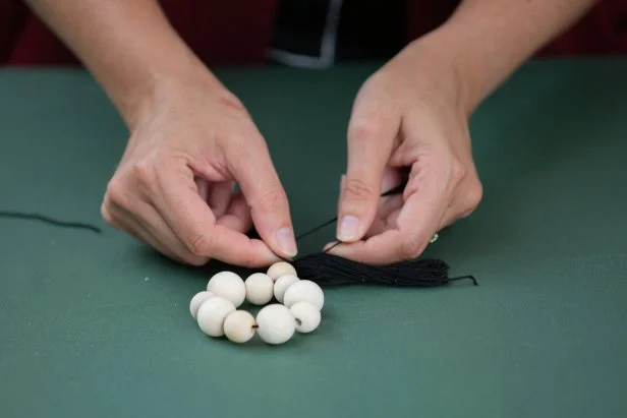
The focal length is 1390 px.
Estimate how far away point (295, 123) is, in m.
1.077
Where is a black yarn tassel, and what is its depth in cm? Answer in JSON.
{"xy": [369, 273], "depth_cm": 82.9}
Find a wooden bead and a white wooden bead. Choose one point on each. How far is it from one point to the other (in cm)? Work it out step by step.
Wooden bead: at (214, 315), depth ≈ 77.6 cm
White wooden bead: at (275, 323), depth ≈ 76.9 cm
Difference across the image ≈ 3.5 cm
Depth difference = 77.6 - 76.9 = 0.7 cm
Total distance = sqrt(difference across the image^2 + depth difference^2) = sqrt(3.5^2 + 0.7^2) = 3.6 cm
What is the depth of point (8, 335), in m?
0.790
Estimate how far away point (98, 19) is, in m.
0.960
